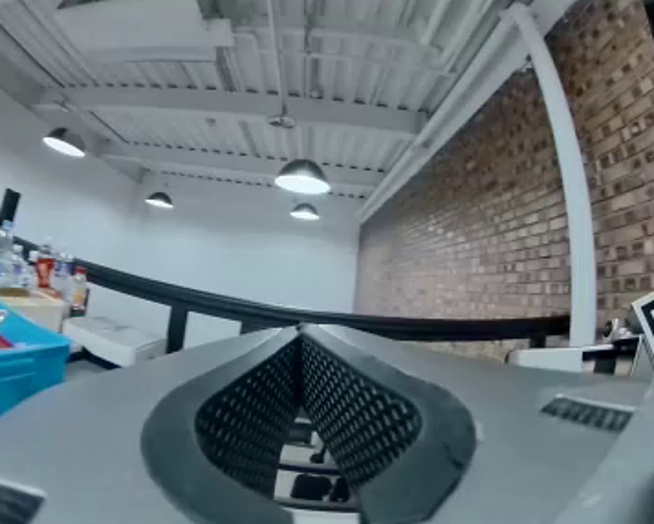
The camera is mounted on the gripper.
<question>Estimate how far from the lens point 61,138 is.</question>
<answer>Around 1.97 m</answer>
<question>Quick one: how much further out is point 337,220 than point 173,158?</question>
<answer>Around 1.19 m</answer>
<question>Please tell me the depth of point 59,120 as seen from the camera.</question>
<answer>Around 2.68 m</answer>
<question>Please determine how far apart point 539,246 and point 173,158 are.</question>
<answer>Around 4.78 m</answer>
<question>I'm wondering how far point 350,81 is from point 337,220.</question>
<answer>Around 2.91 m</answer>
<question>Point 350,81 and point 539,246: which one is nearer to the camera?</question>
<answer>Point 539,246</answer>
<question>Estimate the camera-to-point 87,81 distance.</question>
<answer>Around 2.30 m</answer>
